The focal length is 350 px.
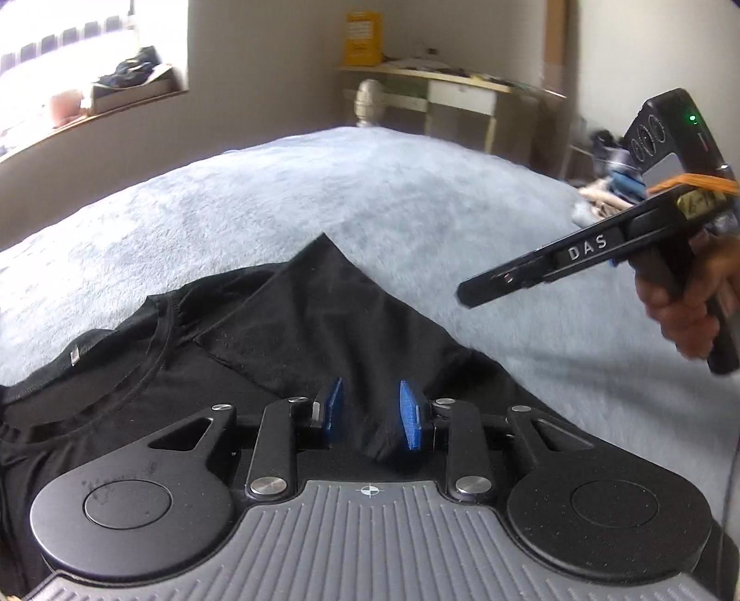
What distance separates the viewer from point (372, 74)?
4.040 feet

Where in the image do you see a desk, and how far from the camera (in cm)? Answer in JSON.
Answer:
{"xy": [462, 88], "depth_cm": 104.1}

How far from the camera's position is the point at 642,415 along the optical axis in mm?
176

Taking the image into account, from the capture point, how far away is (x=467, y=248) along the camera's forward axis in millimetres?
323

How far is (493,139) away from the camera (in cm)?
110.5

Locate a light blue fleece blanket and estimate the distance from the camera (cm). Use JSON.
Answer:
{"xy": [370, 194], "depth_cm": 40.8}

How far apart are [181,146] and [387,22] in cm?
115.5

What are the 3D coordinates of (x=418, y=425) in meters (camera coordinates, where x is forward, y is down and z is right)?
(0.095, 0.033, 0.014)

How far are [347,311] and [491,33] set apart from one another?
163.6 centimetres

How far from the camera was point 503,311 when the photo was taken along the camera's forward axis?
0.856ft

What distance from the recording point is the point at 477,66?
1.259 metres

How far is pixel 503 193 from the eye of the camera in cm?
43.7

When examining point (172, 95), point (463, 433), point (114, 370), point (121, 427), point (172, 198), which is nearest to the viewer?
point (463, 433)

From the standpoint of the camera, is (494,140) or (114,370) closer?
(114,370)

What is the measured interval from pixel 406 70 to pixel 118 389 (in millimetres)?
1355

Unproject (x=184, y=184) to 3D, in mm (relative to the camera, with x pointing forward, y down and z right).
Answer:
(447, -189, -283)

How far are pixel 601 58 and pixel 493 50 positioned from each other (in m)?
0.500

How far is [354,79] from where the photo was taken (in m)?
1.286

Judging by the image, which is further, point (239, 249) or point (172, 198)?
point (172, 198)

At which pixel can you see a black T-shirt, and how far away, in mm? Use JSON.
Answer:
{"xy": [241, 351], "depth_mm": 205}
